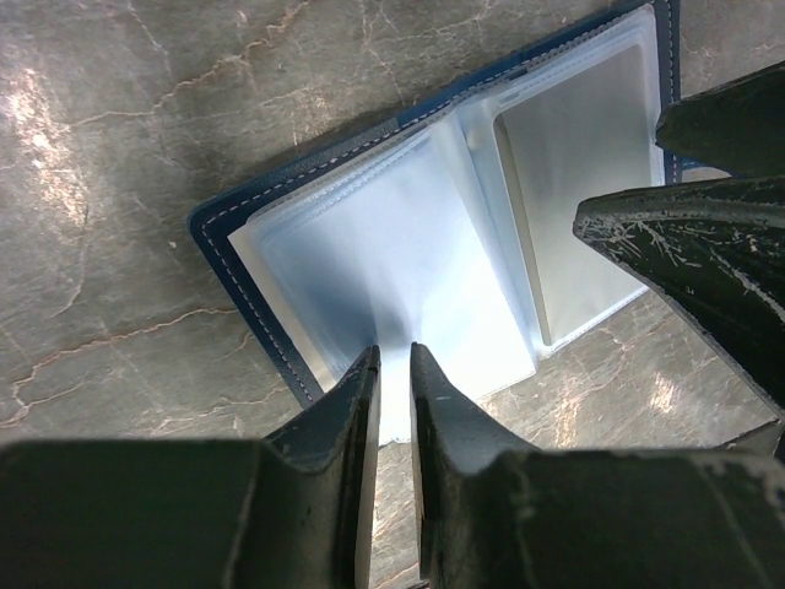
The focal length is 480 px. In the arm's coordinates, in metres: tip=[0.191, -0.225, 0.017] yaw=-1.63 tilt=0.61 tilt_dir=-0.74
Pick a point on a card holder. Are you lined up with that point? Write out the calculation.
Card holder: at (423, 230)
Spot straight below the gripper: (388, 353)
Offset right in the image ~ 0.011 m
Offset up in the image ~ 0.040 m
Image right, in the arm's axes = (cos(yaw), sin(yaw)) = (cos(-1.63), sin(-1.63)) = (-0.059, -0.998)
Image up, in the arm's axes = (-sin(yaw), cos(yaw)) = (0.998, -0.059)
Move = offset right * image right + offset up * image up = 0.011 * (-0.059, -0.998) + 0.040 * (0.998, -0.059) = (0.039, -0.013) m
Goal = tip + move = (0.191, -0.225) + (0.039, -0.013) = (0.230, -0.238) m
Distance to move = sqrt(0.039**2 + (-0.013)**2) = 0.041 m
Lined up (within 0.02 m)? 0.041 >= 0.02, so no
